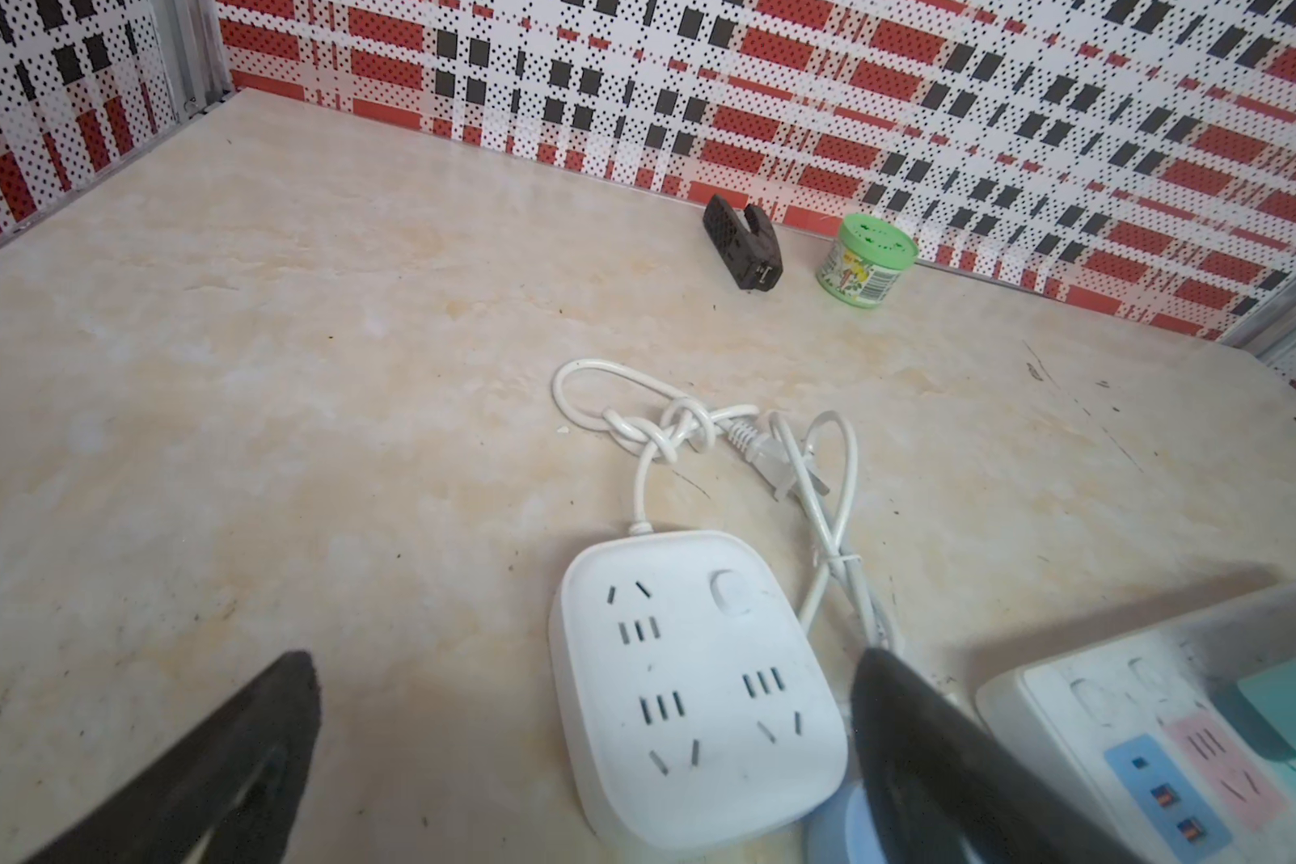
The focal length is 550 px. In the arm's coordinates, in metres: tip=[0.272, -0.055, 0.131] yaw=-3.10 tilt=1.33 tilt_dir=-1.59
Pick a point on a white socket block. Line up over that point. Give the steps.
White socket block: pixel (694, 701)
Going straight down, the gripper lands at: (495, 856)
Gap right in the picture ≈ 0.063 m
Gap up in the picture ≈ 0.036 m
Picture right, in the arm's axes = (cos(yaw), sin(yaw)) = (cos(-3.10), sin(-3.10)) = (-0.999, -0.042)
Picture up, in the arm's axes = (-sin(yaw), cos(yaw)) = (0.042, -0.999)
Move = gap right × picture right + gap up × picture up = 0.063 × (-0.999, -0.042) + 0.036 × (0.042, -0.999) = (-0.061, -0.039) m
Target = tip + move = (0.272, -0.055) + (-0.061, -0.039) = (0.211, -0.094) m
Distance to move = √((-0.061)² + (-0.039)²) = 0.072 m
Lined up already (within 0.02 m)? 0.072 ≥ 0.02, so no
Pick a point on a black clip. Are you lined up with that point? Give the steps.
Black clip: pixel (740, 242)
Going straight down, the gripper lands at: (495, 856)
Gap right in the picture ≈ 0.164 m
Gap up in the picture ≈ 0.380 m
Picture right, in the arm's axes = (cos(yaw), sin(yaw)) = (cos(-3.10), sin(-3.10)) = (-0.999, -0.042)
Picture up, in the arm's axes = (-sin(yaw), cos(yaw)) = (0.042, -0.999)
Move = gap right × picture right + gap up × picture up = 0.164 × (-0.999, -0.042) + 0.380 × (0.042, -0.999) = (-0.148, -0.387) m
Target = tip + move = (0.272, -0.055) + (-0.148, -0.387) = (0.124, -0.442) m
Distance to move = √((-0.148)² + (-0.387)²) = 0.414 m
Lined up (within 0.02 m)? 0.414 ≥ 0.02, so no
